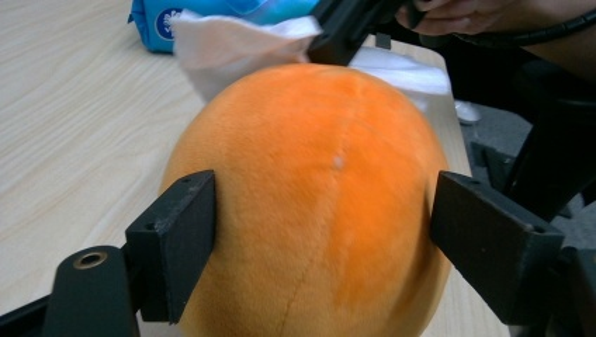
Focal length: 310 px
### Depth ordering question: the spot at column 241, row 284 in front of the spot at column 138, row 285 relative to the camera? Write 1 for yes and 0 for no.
0

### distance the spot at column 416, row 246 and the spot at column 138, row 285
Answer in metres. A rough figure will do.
approx. 0.07 meters

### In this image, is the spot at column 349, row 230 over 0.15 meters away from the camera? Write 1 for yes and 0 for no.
0

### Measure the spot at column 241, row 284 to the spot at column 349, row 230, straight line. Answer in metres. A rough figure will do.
approx. 0.03 meters

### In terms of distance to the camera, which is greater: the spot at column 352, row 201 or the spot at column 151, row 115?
the spot at column 151, row 115

